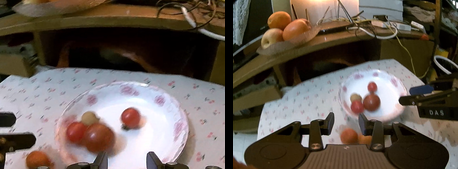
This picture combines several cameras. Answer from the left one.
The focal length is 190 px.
Hey, how wide's the lone cherry tomato seen at column 130, row 117? approx. 0.030 metres
how far apart the cloth-covered table seen at column 222, row 114 and the pale round fruit seen at column 89, row 117 approx. 0.224 metres
